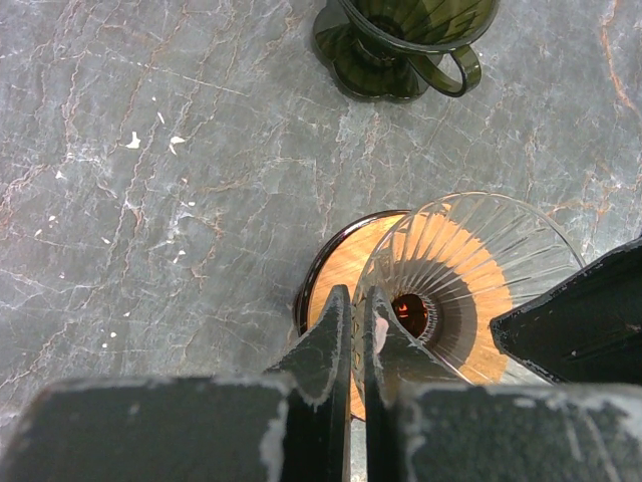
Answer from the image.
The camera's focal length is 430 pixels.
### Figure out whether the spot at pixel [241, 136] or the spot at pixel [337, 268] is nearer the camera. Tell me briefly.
The spot at pixel [337, 268].

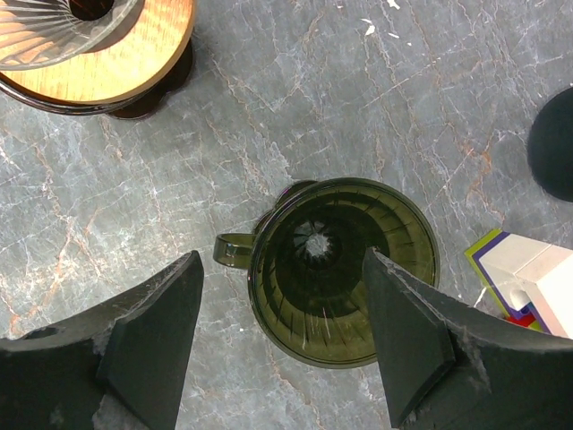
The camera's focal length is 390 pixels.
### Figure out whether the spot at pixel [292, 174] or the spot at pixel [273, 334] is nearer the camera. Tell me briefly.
The spot at pixel [273, 334].

